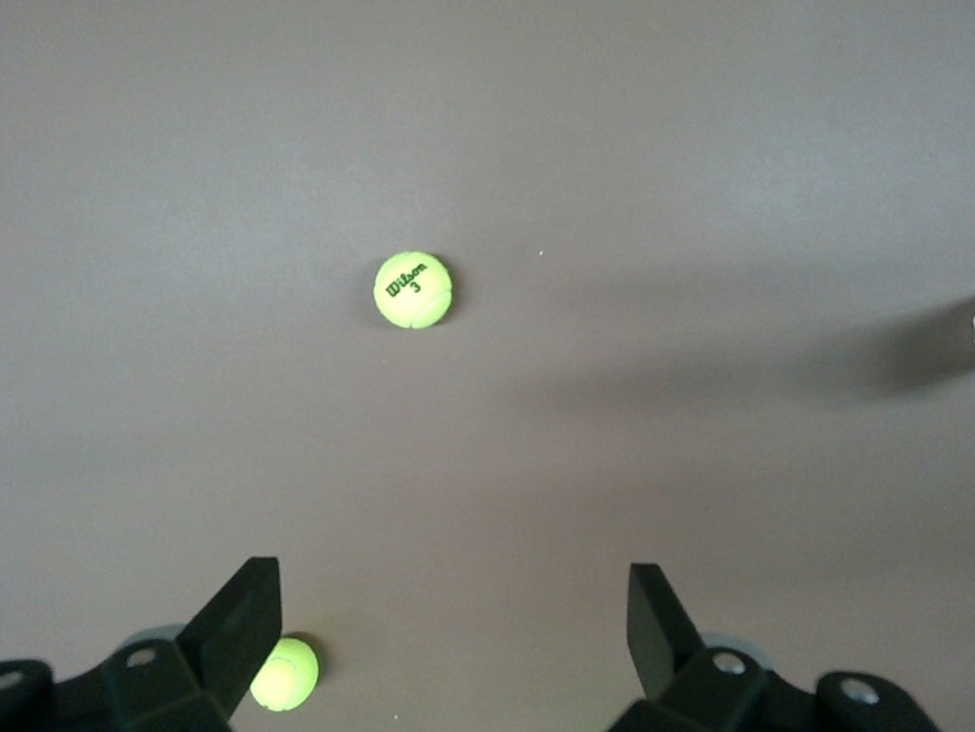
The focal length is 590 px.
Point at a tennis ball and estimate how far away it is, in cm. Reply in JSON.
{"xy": [412, 290], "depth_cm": 50.6}
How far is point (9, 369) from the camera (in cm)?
57.3
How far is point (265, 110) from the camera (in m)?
0.531
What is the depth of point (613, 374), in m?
0.582
